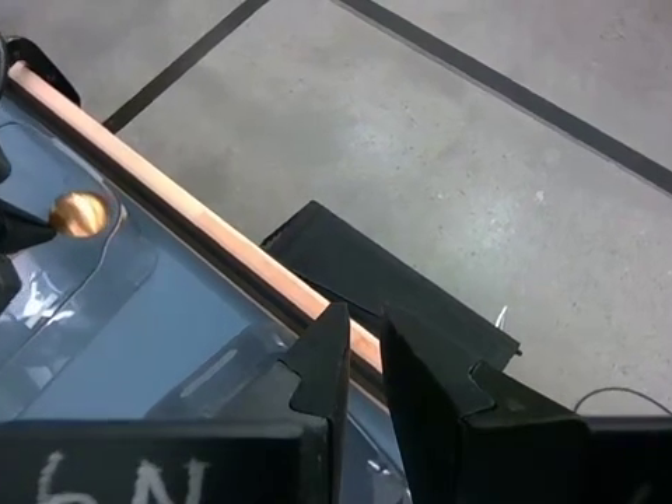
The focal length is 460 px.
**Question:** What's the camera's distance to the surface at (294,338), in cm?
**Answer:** Roughly 43.3 cm

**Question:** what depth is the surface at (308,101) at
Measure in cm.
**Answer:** Roughly 153.9 cm

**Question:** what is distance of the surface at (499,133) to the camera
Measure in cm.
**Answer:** Roughly 147.2 cm

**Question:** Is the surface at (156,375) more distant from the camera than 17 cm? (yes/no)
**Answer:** Yes

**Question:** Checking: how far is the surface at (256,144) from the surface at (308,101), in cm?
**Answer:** Roughly 23.7 cm

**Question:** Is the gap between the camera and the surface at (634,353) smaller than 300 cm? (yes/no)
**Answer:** Yes

